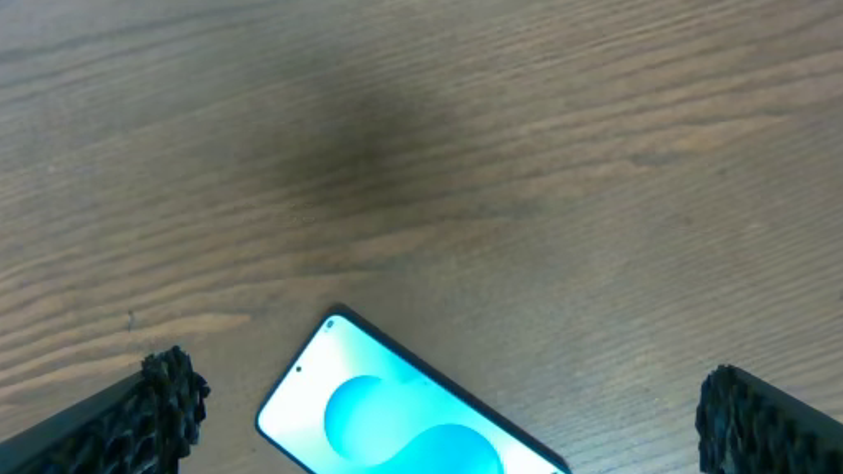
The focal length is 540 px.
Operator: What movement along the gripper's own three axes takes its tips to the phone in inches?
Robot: 1.3 left; 5.9 down; 5.0 forward
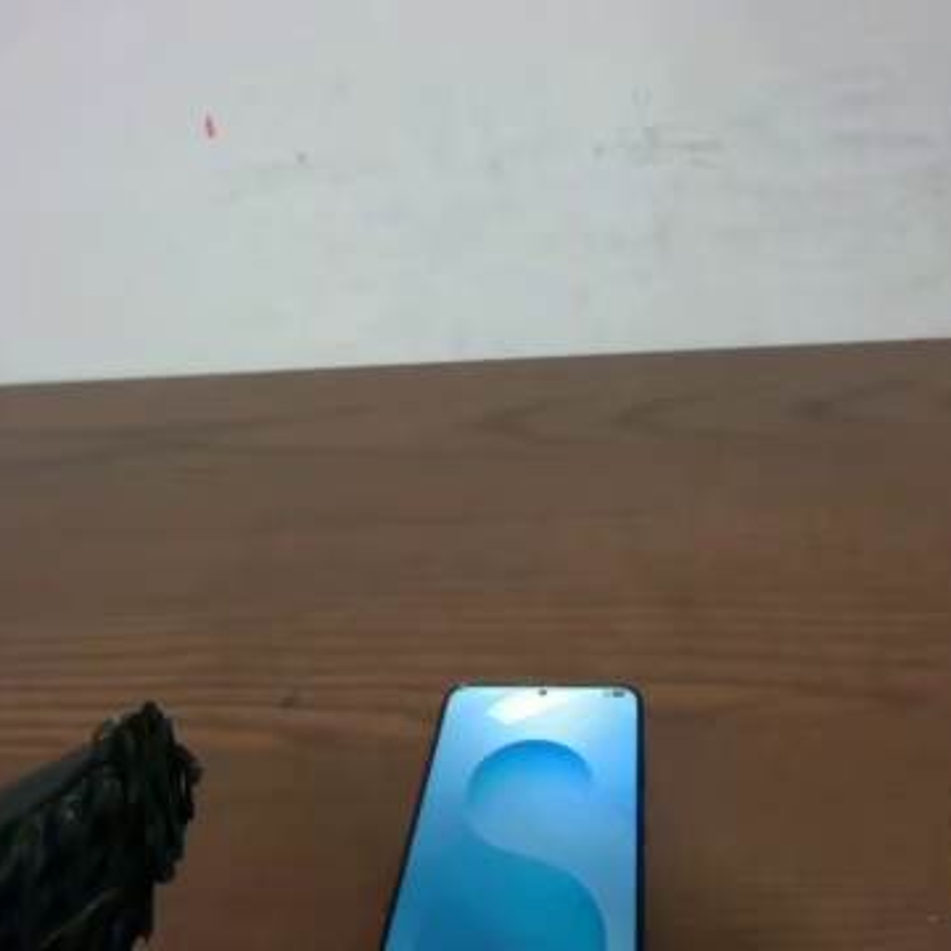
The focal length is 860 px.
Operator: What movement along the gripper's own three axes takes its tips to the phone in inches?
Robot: 0.6 left; 5.8 down; 4.5 forward
